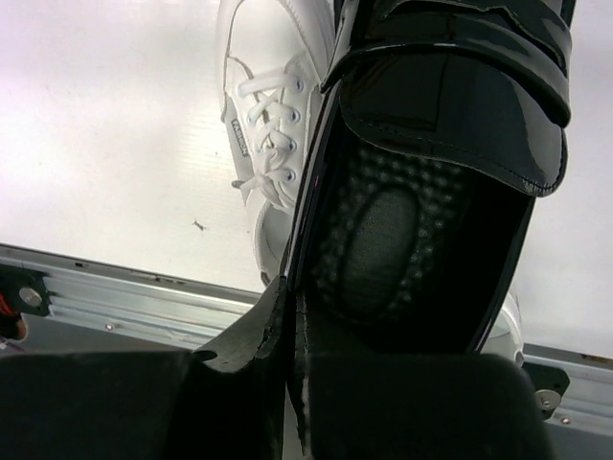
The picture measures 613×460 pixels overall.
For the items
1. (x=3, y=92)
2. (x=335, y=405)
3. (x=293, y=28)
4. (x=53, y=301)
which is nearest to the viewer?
(x=335, y=405)

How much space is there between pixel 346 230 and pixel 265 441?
0.352ft

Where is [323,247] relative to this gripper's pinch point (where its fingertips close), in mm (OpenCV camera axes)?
(12, -13, 14)

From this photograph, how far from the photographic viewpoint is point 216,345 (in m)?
0.08

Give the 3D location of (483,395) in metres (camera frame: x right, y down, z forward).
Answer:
(0.015, 0.014, 0.032)

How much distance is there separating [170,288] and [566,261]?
396mm

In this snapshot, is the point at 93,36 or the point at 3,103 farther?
the point at 3,103

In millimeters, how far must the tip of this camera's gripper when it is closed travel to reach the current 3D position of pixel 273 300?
38

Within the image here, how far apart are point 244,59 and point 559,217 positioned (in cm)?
27.5

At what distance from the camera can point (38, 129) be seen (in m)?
0.36

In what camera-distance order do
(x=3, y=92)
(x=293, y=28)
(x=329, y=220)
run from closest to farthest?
(x=329, y=220), (x=293, y=28), (x=3, y=92)

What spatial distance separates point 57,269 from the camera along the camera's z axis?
45.0cm

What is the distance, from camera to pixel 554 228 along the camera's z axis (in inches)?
12.31

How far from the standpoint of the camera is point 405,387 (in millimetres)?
32

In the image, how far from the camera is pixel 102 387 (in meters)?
0.03

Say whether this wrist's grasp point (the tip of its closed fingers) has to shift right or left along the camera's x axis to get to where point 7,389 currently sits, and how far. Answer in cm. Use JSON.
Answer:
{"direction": "left", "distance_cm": 2.1}

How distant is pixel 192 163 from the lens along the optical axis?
0.35 meters

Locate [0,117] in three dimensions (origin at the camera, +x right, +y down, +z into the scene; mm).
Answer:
(-300, -112, 365)

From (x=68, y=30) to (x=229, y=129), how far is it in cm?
17.2

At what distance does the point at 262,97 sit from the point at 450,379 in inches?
9.45

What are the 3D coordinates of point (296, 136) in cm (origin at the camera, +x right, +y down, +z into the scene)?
(-0.8, -6.3, 24.8)

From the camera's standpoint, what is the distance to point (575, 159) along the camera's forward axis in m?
0.28

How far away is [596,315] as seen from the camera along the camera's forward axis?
0.34m

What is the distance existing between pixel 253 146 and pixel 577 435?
46.9 centimetres

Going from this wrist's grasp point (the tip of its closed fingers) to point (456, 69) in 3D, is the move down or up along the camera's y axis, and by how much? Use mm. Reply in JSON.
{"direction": "up", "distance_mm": 68}

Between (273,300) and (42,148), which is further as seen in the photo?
(42,148)

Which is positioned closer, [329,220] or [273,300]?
[273,300]
